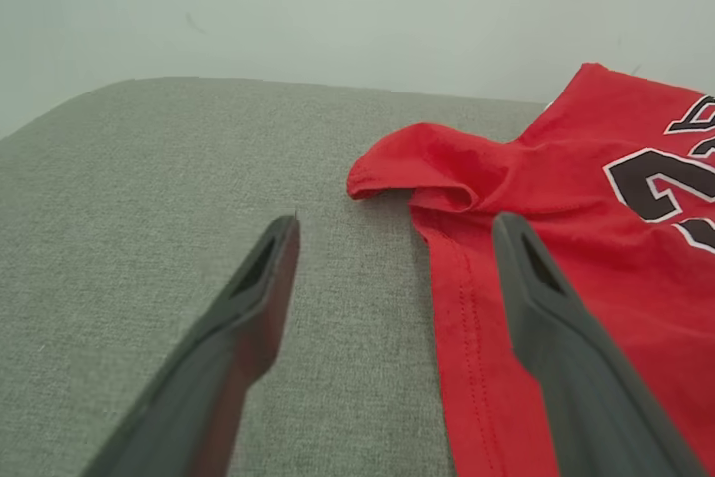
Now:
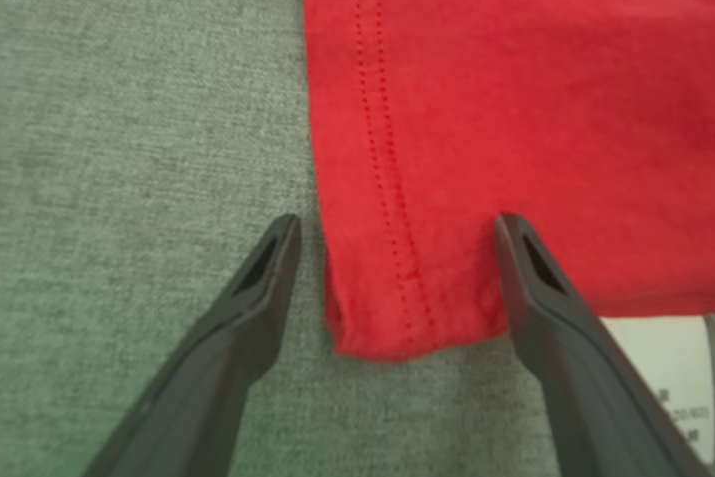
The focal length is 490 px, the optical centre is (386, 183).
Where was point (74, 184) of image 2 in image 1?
[327, 473]
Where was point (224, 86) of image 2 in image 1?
[396, 404]
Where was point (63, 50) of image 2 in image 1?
[310, 387]
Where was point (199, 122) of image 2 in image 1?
[386, 429]
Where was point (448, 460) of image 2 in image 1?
out of view
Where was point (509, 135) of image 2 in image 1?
hidden
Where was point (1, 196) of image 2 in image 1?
out of view
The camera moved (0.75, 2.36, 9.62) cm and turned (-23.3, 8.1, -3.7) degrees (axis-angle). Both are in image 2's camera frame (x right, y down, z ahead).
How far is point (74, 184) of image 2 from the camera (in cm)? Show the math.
Same point in image 1: (327, 473)
Lens distortion: small
Without the rotation = (327, 473) rotated by (23.3, -8.1, 3.7) degrees = (256, 244)
Shift in x = 256 − 74 = 182 px
Pixels from centre = 256 − 386 = -130 px
Depth = (focal length × move right − pixels from centre × move ahead) ÷ shift = (490 × 0.75 − (-130) × 9.62) ÷ 182 = (367.5 − (-1250.6)) ÷ 182 = 1618.1 ÷ 182 = 8.9 cm
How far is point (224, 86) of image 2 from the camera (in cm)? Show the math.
Same point in image 1: (396, 404)
Lens distortion: small
Without the rotation = (396, 404) rotated by (23.3, -8.1, 3.7) degrees = (321, 190)
Shift in y = 190 − 86 = 104 px
Pixels from centre = 190 − 183 = 7 px
Depth = (focal length × move down − pixels from centre × move ahead) ÷ shift = (490 × 2.36 − 7 × 9.62) ÷ 104 = (1156.4 − 67.34) ÷ 104 = 1089.06 ÷ 104 = 10.5 cm
